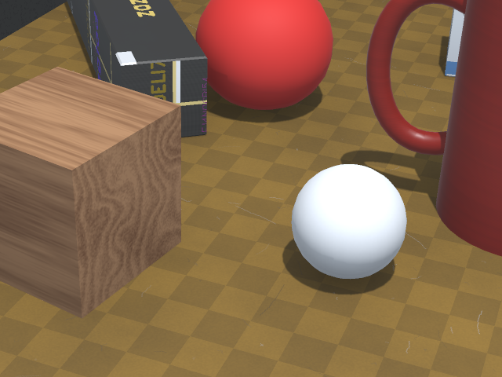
Depth-wise, of the block at (85, 187) and the spot at (276, 171), the nearer is the block at (85, 187).
The scene depth at the ball at (349, 221) is 34.1 cm.
Along the camera's viewing axis, the spot at (424, 336) is 34.0 cm out.
Of the spot at (30, 143) and the spot at (97, 2), the one with the larger depth is the spot at (97, 2).
Taking depth into account, the ball at (349, 221) and the block at (85, 187) are 9.2 cm apart.
As far as I can tell, the spot at (441, 179) is 40.7 cm from the camera.
The estimated depth of the spot at (238, 150) from the camera is 45.4 cm.
